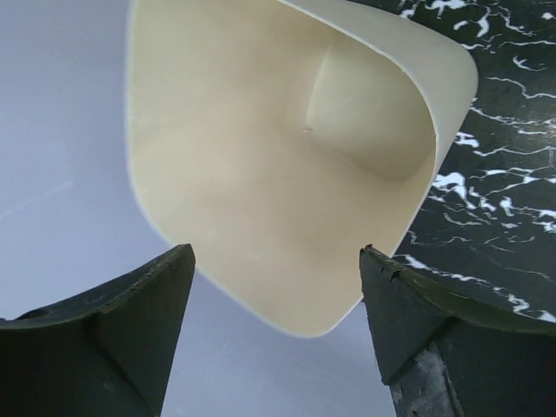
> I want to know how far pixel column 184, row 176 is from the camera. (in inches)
12.0 inches
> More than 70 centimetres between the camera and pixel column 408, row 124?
no
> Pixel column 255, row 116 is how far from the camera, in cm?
37.0 centimetres
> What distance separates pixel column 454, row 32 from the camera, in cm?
33.4 centimetres
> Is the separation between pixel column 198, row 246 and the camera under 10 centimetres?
no
